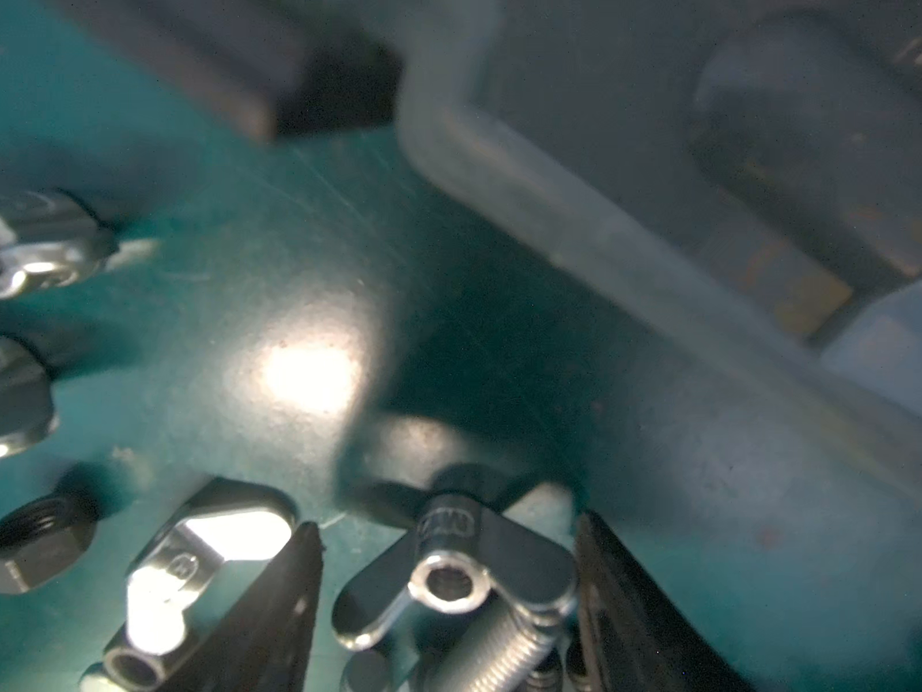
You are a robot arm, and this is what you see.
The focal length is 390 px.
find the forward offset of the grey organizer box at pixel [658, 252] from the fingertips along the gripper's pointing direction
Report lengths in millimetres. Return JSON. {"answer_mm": 9}
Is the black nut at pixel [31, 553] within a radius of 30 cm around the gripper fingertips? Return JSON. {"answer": true}
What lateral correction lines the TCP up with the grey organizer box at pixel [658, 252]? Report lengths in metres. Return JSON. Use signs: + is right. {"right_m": 0.042}
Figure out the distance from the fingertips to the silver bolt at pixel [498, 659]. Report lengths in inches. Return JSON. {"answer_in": 1.1}
